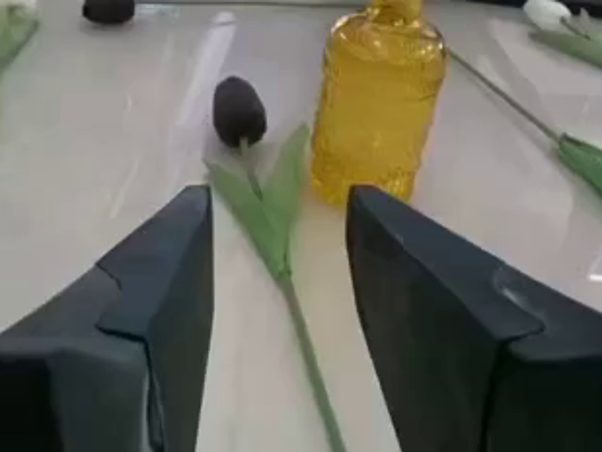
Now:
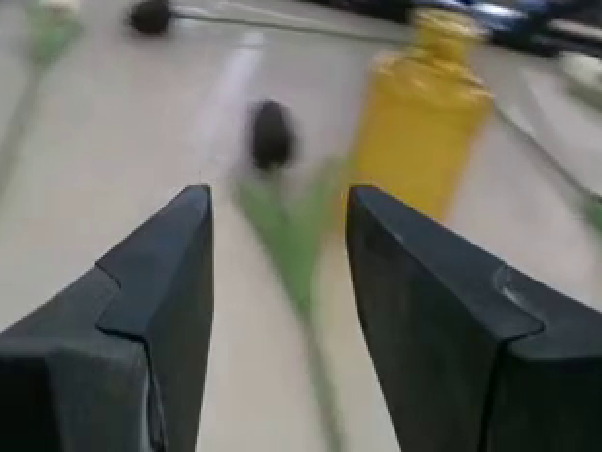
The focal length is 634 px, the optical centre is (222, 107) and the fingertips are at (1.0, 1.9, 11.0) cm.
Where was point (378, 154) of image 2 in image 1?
[345, 118]
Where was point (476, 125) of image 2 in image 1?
[439, 79]
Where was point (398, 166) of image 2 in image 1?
[366, 127]
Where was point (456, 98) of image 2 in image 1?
[416, 54]
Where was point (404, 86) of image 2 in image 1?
[363, 48]
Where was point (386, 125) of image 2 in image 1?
[350, 88]
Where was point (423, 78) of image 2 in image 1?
[382, 39]
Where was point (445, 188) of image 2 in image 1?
[414, 143]
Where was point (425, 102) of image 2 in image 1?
[386, 61]
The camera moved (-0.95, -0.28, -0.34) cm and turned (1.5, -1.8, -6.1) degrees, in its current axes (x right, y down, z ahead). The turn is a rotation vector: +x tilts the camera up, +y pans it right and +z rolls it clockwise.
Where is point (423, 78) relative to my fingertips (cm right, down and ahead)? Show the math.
Same point in image 1: (382, 39)
Lens distortion: small, but the parallax is too slight for a reliable depth
Depth ≈ 32.8 cm
Right of the camera = (x − centre x) × depth ÷ focal length = (423 − 222) × 32.8 ÷ 634 = 10.4 cm
Down from the camera = (y − centre y) × depth ÷ focal length = (78 − 107) × 32.8 ÷ 634 = -1.5 cm
From the fingertips = (right, down, depth) − fingertips = (10.4, -1.5, 32.8) − (1.0, 1.9, 11.0) = (9.4, -3.4, 21.8) cm
Between the fingers? no
